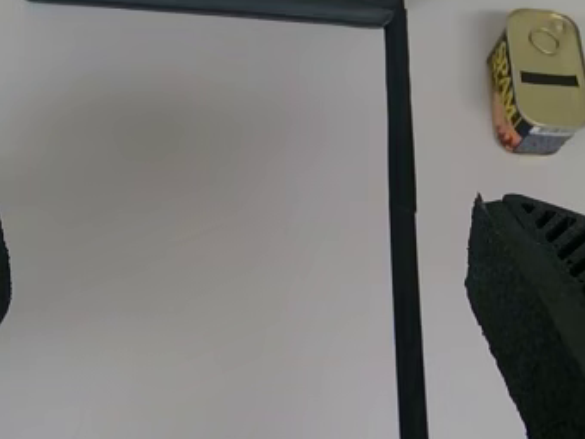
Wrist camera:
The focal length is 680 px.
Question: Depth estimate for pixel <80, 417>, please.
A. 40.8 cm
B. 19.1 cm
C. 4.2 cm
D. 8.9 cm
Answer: A.

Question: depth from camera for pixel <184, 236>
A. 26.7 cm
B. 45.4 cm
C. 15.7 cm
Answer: B.

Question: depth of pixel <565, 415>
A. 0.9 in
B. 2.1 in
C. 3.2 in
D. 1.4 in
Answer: C.

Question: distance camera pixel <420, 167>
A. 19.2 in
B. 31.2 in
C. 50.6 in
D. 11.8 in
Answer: A.

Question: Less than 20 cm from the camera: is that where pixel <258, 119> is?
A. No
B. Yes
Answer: A.

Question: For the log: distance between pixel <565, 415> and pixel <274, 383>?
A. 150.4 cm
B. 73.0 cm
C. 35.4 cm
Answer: C.

